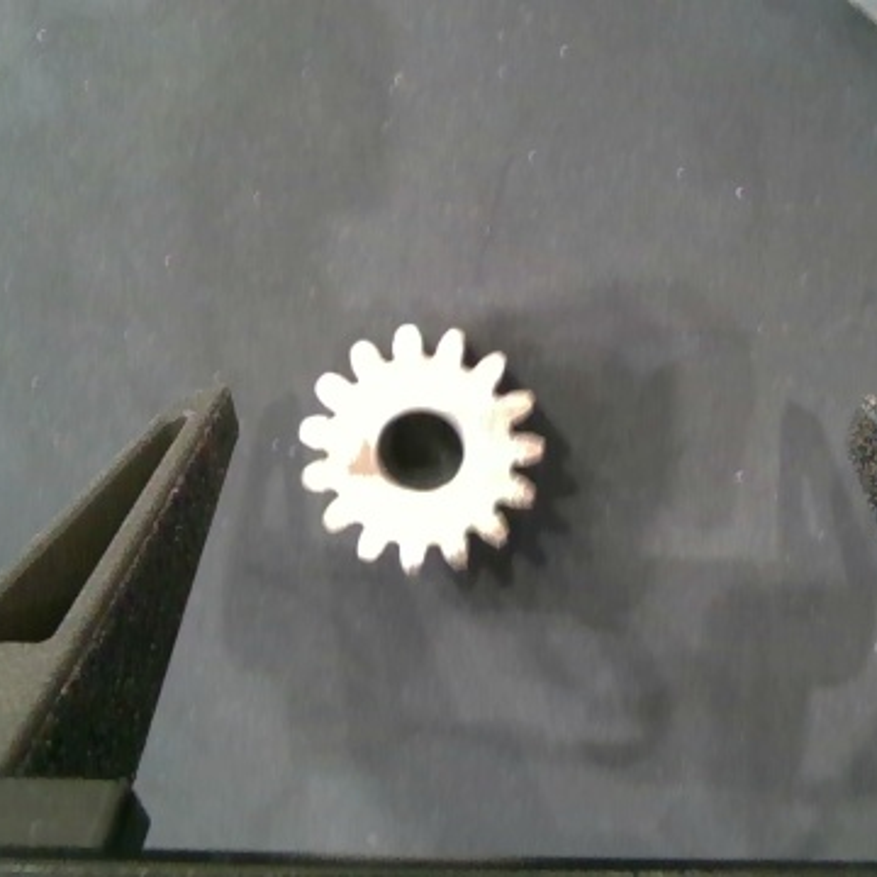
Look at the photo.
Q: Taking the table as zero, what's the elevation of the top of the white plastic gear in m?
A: 0.026
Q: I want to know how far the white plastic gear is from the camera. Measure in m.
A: 0.138
